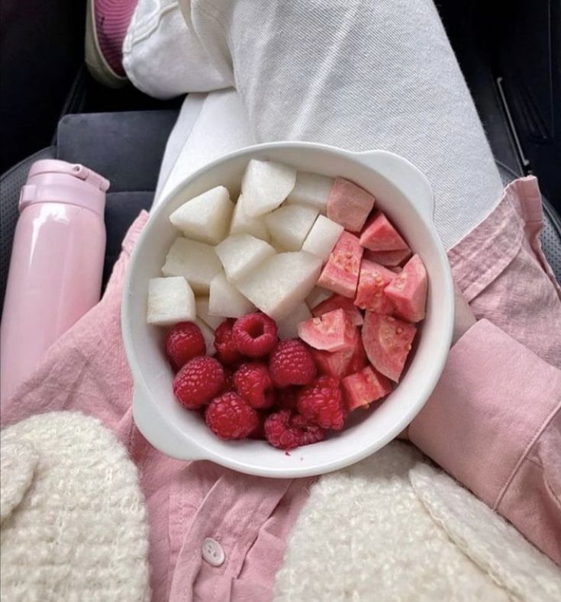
the white ceramic bowl real width: 16.0 cm
the diced white fruit cube at 282,282 aperture needed: 2.7 cm
the diced white fruit cube at 282,282 measured length: 4.0 cm
